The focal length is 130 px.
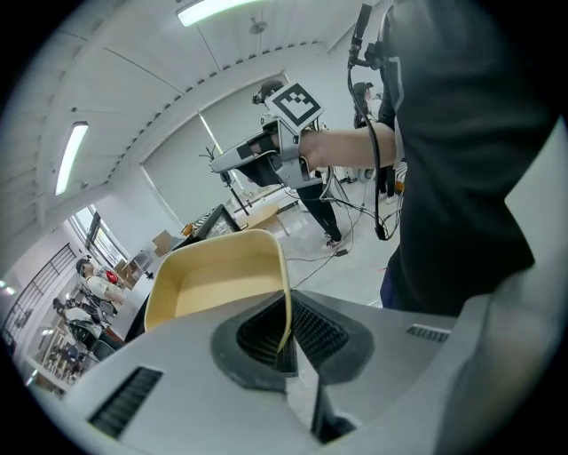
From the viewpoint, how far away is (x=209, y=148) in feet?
6.972

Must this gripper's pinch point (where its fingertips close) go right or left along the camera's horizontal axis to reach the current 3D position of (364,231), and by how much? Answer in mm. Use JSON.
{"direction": "right", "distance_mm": 925}

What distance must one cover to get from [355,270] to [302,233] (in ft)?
3.162

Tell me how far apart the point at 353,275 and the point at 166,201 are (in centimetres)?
357.6

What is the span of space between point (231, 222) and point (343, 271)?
1.076 metres

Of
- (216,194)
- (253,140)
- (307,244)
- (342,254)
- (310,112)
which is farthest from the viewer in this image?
(216,194)

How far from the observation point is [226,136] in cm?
209.5

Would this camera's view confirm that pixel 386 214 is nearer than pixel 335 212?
Yes

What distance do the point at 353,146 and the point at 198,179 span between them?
292.6 centimetres

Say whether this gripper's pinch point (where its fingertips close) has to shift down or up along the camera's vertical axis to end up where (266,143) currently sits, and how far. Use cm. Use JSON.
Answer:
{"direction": "up", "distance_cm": 18.0}

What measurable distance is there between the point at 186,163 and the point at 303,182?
2.951 meters

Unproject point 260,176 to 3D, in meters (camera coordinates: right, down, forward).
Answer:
(-0.046, -0.094, 0.245)

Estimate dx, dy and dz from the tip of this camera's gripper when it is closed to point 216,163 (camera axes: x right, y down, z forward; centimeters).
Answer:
(-12.1, -15.5, 8.4)

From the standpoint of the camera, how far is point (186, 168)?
2.175m

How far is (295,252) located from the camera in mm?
1687

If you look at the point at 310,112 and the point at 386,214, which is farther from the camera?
the point at 386,214

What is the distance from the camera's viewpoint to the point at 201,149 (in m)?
2.091

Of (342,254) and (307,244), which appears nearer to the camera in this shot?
(342,254)

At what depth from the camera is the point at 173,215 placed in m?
2.471

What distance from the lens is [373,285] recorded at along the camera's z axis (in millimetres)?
936

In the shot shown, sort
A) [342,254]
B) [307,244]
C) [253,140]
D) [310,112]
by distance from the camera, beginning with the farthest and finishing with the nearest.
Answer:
[307,244] → [342,254] → [253,140] → [310,112]

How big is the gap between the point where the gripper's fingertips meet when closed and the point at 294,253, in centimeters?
162.2

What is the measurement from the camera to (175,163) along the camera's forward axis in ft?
6.779

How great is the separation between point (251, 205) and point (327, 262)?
1.931 meters

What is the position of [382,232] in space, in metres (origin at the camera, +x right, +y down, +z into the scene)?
(0.244, 0.018, 0.292)

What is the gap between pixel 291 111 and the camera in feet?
0.501

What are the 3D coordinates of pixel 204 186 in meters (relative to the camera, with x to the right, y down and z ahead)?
(-1.627, -0.794, 2.426)
